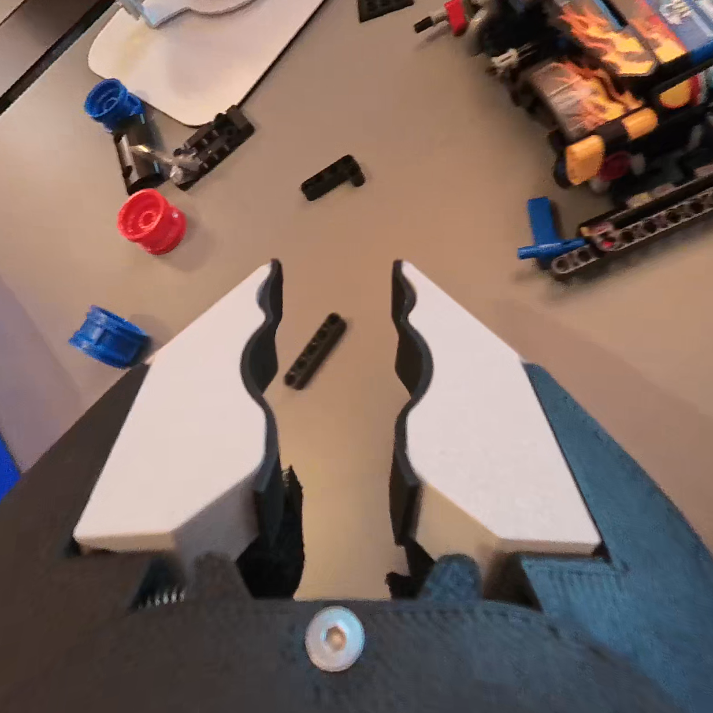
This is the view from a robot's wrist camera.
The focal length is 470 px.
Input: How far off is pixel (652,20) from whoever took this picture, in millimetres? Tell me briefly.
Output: Pixel (652,20) lies at roughly 136 mm from the camera.
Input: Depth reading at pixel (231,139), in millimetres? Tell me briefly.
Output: Pixel (231,139) has a depth from the camera of 255 mm.
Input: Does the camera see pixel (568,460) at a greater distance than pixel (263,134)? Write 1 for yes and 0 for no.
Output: 0
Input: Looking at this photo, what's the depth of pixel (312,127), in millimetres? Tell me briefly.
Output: The camera sees pixel (312,127) at a depth of 246 mm.
